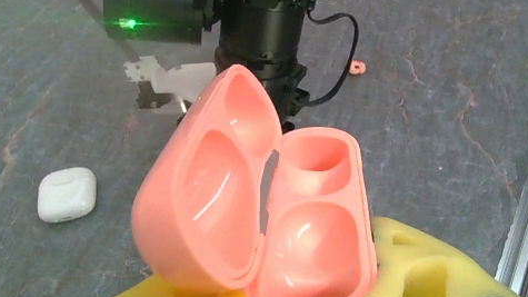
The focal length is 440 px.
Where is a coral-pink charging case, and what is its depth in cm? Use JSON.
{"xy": [299, 250], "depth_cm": 7.8}
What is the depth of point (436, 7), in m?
0.59
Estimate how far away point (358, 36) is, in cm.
54.1
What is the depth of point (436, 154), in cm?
43.2
